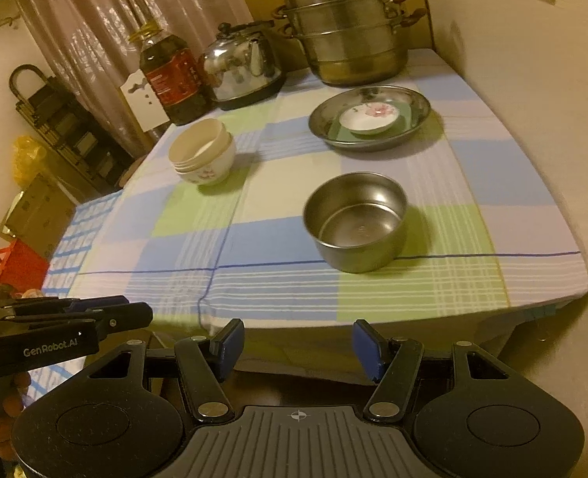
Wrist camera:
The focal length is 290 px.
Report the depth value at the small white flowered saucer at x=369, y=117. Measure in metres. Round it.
0.49m
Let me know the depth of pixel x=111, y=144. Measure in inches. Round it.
84in
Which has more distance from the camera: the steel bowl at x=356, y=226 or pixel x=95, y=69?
pixel x=95, y=69
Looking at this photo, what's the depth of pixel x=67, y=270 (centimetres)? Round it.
112cm
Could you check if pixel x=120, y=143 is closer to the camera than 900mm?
no
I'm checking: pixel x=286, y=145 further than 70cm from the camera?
no
